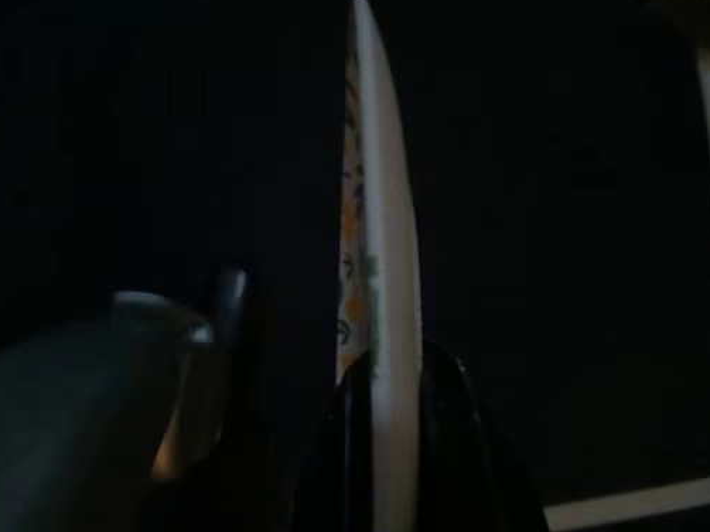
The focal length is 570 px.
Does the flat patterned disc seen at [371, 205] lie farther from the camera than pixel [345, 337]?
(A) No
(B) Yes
A
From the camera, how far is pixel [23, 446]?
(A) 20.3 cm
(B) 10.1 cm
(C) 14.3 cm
C
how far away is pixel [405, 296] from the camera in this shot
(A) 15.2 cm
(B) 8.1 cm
B
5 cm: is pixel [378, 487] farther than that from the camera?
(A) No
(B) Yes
B
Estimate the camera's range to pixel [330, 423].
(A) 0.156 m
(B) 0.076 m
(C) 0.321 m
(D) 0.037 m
B
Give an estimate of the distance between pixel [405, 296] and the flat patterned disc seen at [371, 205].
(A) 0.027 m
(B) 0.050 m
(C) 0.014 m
C
